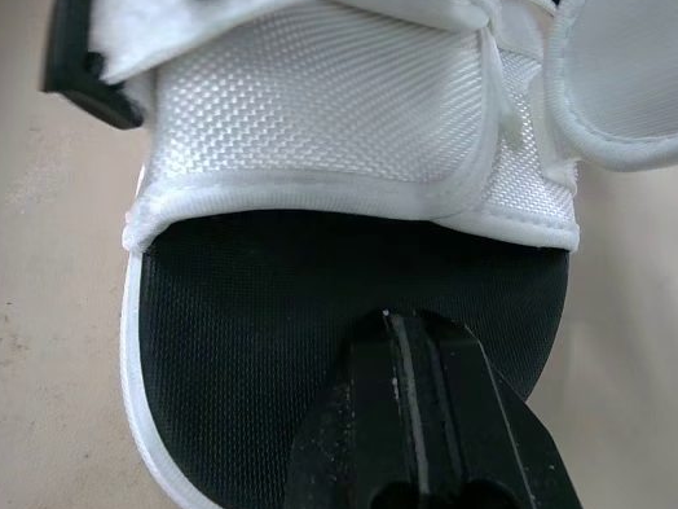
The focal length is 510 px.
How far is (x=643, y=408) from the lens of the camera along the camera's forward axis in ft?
0.485

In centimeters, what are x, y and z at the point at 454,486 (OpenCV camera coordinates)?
(1.3, 2.6, 5.5)

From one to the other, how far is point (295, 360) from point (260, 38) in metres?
0.051

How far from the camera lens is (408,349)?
69mm

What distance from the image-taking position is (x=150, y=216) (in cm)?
7.9

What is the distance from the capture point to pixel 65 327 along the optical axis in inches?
4.25

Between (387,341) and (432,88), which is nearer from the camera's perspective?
(387,341)

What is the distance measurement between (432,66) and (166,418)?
0.078 meters

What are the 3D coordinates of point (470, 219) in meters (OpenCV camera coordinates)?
(0.025, -0.007, 0.097)

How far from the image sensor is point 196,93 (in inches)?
2.98

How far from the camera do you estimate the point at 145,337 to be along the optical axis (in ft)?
0.287

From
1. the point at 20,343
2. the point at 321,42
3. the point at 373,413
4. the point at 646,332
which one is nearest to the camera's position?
the point at 373,413

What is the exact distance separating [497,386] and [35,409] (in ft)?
0.289

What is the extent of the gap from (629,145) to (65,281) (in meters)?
0.120

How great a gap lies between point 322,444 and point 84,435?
0.206 feet

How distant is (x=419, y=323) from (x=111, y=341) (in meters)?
0.069

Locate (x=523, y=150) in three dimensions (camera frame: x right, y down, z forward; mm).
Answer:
(41, -23, 111)

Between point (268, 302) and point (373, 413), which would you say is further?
point (268, 302)

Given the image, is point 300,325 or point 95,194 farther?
point 95,194

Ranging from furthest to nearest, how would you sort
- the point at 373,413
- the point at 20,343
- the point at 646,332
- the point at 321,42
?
the point at 646,332, the point at 20,343, the point at 321,42, the point at 373,413

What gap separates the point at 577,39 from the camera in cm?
9.9

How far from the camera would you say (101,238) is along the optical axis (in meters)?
0.120

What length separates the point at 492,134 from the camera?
10.1 cm
